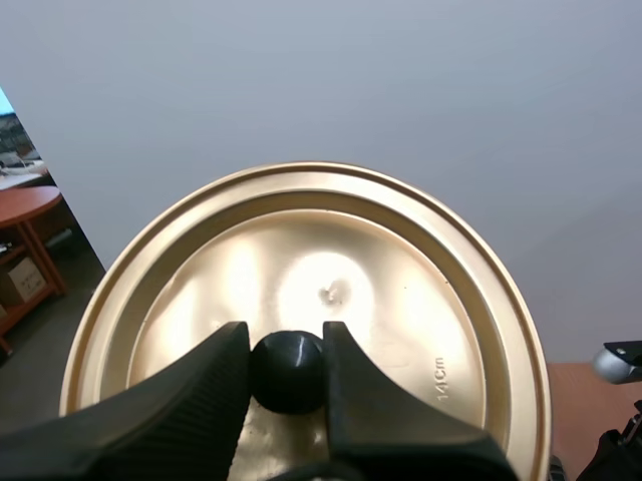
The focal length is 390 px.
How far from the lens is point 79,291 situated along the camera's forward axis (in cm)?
238.5

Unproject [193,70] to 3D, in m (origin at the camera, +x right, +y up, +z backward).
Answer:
(-0.158, 0.198, -0.453)

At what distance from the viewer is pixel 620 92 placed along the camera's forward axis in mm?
419

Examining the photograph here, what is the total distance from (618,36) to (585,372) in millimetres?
488

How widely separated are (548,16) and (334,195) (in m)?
0.38

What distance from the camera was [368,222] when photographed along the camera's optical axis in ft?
0.52

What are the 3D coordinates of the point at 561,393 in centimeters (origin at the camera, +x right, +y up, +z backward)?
(35.6, -23.5, -59.0)

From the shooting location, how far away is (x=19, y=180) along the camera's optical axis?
217.0 cm

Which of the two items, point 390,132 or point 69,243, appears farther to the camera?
point 69,243

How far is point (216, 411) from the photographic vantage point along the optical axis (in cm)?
9.4

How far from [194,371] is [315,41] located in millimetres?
419

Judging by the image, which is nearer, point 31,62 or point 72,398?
point 72,398

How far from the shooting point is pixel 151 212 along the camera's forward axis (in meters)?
0.57

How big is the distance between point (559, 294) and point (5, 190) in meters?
2.57

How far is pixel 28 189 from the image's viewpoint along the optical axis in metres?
2.04

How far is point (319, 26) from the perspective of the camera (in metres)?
0.42

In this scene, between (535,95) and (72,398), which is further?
(535,95)

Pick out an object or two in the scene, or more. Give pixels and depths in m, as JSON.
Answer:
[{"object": "golden lid", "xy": [401, 291], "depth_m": 0.147}]
